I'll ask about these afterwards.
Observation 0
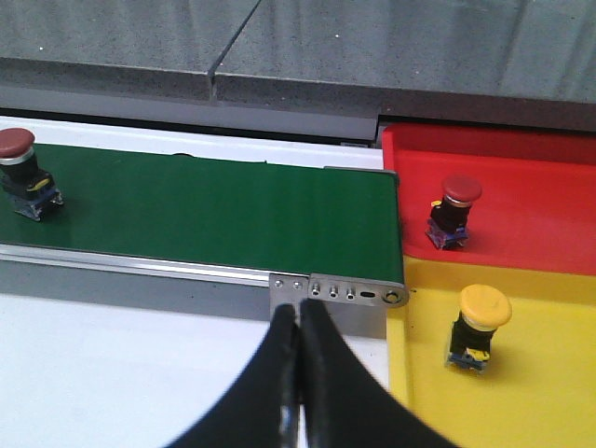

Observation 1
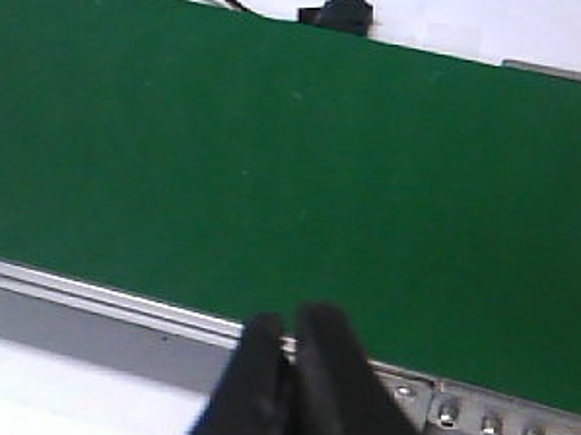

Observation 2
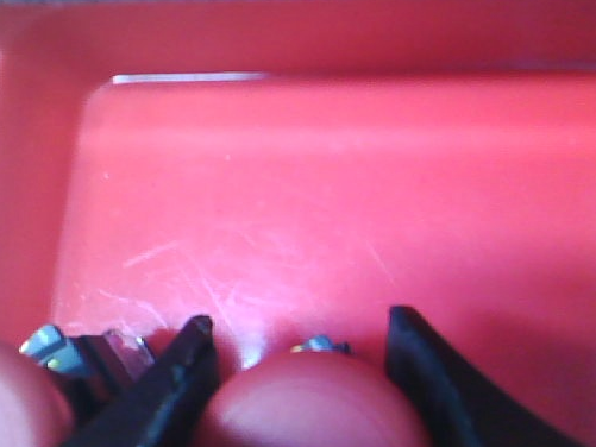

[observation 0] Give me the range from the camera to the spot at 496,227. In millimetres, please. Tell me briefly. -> 514 mm.
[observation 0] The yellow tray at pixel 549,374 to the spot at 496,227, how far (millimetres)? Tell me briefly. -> They're about 177 mm apart.
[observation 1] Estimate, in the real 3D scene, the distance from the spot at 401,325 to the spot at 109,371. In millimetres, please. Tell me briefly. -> Estimated: 136 mm.
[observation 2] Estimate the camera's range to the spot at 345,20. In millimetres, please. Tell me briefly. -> Approximately 152 mm.
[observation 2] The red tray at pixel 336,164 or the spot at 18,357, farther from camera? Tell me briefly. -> The red tray at pixel 336,164 is more distant.
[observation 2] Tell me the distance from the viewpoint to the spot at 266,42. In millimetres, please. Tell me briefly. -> Roughly 164 mm.
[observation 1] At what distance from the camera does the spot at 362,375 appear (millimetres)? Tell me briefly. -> 96 mm.
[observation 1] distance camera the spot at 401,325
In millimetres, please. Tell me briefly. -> The depth is 340 mm.
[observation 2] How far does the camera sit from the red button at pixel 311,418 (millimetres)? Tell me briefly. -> The depth is 80 mm.
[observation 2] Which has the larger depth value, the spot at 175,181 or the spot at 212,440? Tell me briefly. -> Farther: the spot at 175,181
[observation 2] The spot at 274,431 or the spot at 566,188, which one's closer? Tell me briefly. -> Looks like the spot at 274,431.
